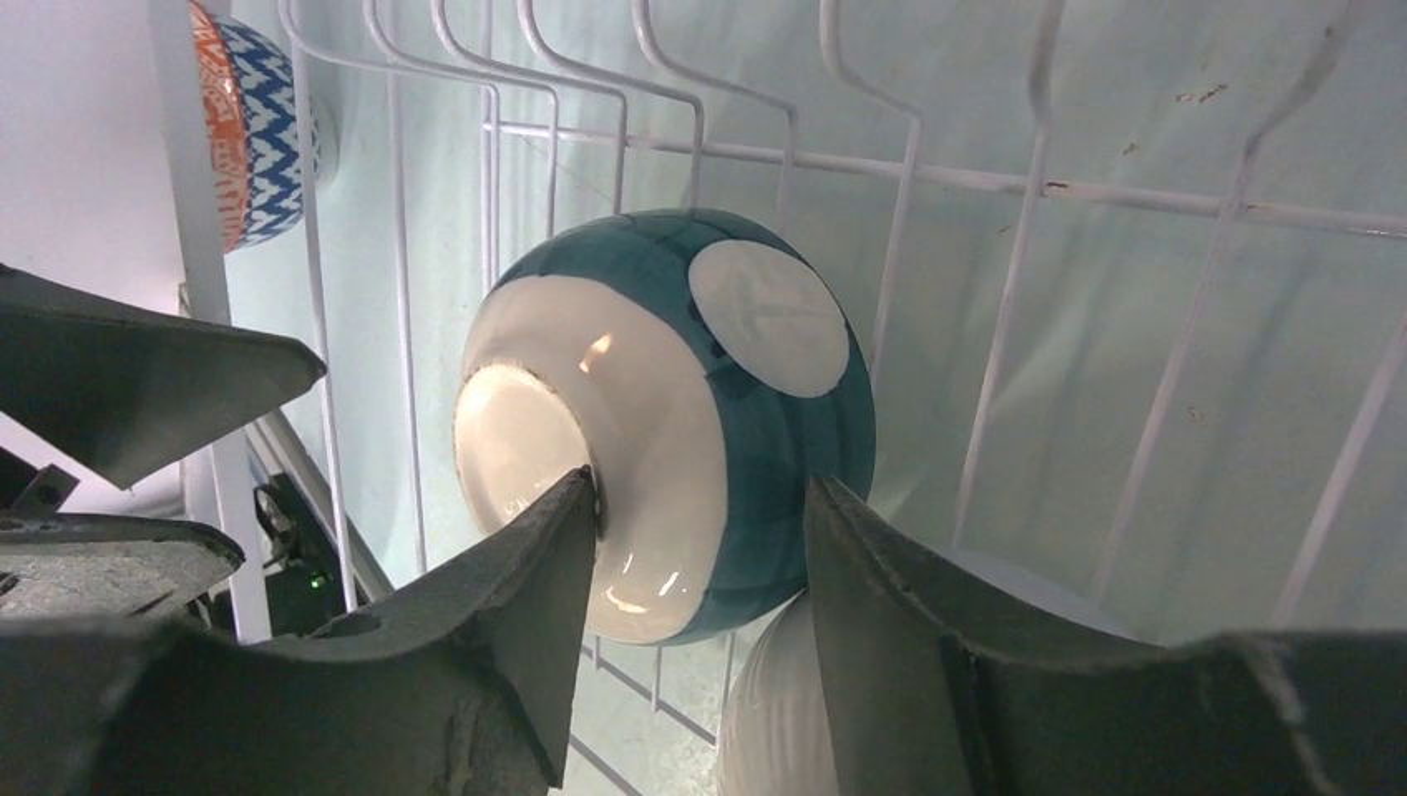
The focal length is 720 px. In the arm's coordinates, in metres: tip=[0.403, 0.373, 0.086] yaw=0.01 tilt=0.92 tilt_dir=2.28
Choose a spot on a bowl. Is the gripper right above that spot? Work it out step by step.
Bowl: pixel (666, 364)
Spot straight below the gripper: (701, 479)
Error right in the image ~ -0.006 m
Error up in the image ~ 0.024 m
Image right, in the arm's axes = (cos(yaw), sin(yaw)) = (cos(0.01), sin(0.01)) = (1.000, 0.010)
Image up, in the arm's axes = (-sin(yaw), cos(yaw)) = (-0.010, 1.000)
Move = error right * image right + error up * image up = -0.006 * (1.000, 0.010) + 0.024 * (-0.010, 1.000) = (-0.006, 0.024) m
New position = tip + move = (0.403, 0.373) + (-0.006, 0.024) = (0.397, 0.397) m
Distance to move = sqrt((-0.006)**2 + 0.024**2) = 0.025 m
Lined up (within 0.02 m)? 0.025 >= 0.02, so no
